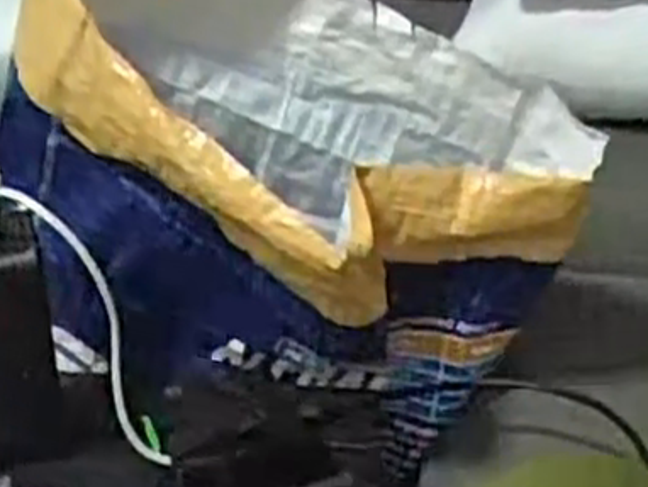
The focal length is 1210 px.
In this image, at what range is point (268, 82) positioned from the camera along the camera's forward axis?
786mm

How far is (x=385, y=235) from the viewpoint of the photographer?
0.678 m

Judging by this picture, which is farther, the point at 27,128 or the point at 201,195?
the point at 27,128

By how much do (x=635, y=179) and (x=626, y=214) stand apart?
1.35 inches

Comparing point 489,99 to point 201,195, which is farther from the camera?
point 489,99

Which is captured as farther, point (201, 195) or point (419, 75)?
point (419, 75)

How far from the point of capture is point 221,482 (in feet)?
2.051

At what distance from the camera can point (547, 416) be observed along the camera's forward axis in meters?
0.740

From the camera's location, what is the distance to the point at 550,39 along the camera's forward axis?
108.0 cm

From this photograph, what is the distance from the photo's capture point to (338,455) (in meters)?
0.670

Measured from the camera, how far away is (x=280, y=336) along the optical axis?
693 millimetres

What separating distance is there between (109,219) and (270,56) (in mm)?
159

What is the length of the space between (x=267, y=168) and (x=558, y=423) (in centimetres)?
25.7

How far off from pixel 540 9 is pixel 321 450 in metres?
0.539

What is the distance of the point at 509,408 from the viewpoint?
73.9cm

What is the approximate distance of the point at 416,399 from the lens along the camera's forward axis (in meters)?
0.722

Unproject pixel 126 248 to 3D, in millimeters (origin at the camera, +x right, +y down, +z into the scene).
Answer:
(-113, 3, 698)

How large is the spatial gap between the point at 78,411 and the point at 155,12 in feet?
0.808

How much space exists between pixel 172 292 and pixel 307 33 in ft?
0.623

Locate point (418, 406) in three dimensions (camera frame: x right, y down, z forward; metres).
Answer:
(0.057, 0.098, 0.724)

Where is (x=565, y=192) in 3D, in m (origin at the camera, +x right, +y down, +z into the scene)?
(0.135, -0.028, 0.682)
